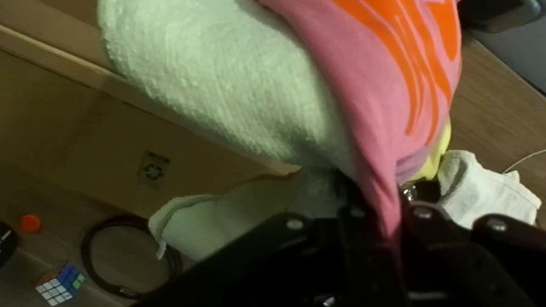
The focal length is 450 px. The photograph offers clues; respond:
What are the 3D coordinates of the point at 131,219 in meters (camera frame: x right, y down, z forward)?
(-0.289, 0.134, 0.926)

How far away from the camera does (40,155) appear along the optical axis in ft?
1.861

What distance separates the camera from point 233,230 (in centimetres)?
17.9

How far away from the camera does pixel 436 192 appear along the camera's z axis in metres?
0.826

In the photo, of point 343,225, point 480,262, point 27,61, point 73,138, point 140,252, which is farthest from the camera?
point 140,252

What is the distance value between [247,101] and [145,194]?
482 mm

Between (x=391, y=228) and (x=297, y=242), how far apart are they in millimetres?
29

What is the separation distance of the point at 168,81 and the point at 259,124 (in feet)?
0.101

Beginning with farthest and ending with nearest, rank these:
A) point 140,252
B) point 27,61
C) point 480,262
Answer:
point 140,252
point 27,61
point 480,262

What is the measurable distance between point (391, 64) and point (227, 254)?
0.244ft

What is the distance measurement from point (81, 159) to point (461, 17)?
2.055 ft

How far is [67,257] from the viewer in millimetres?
977

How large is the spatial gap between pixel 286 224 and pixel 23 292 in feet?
3.623

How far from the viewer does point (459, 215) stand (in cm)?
79.3

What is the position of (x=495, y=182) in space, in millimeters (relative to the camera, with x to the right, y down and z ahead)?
(407, 52, 811)

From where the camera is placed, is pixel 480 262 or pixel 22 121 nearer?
pixel 480 262

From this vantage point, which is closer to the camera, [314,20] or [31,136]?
[314,20]

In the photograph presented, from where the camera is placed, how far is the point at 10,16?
1.605ft

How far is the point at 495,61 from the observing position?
2.440 ft

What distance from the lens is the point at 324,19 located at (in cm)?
13.5

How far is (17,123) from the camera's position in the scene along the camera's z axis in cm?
54.8

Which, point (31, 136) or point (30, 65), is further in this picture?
point (31, 136)

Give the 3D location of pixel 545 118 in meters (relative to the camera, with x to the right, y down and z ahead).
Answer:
(0.486, -0.062, 0.783)
